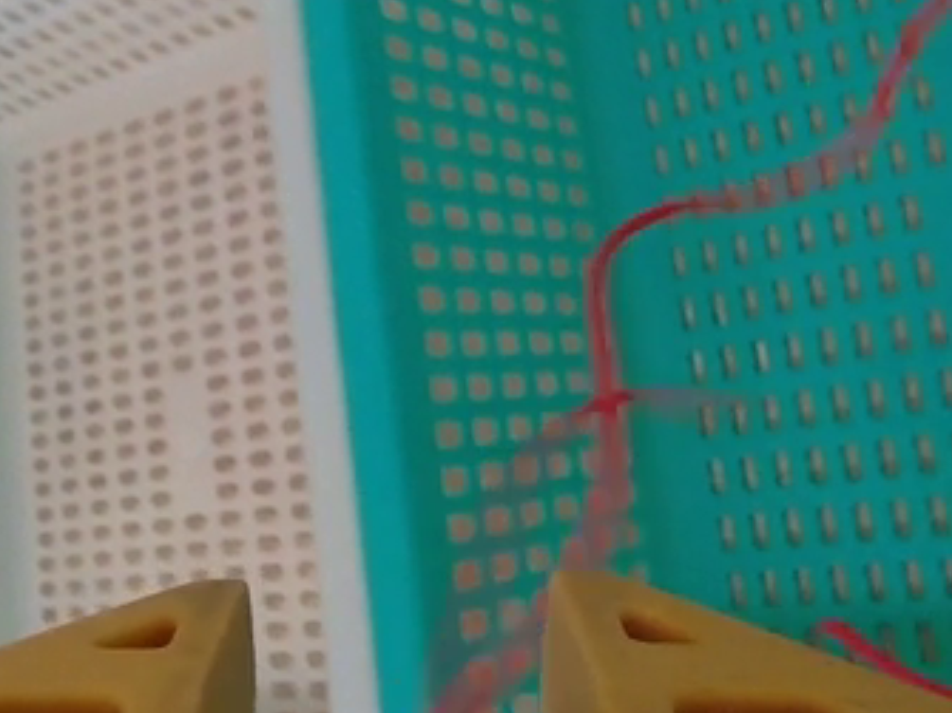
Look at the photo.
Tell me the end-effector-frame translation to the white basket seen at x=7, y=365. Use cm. 16.3 cm left; 18.5 cm down; 31.2 cm forward
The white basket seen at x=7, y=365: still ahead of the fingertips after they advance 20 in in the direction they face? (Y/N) N
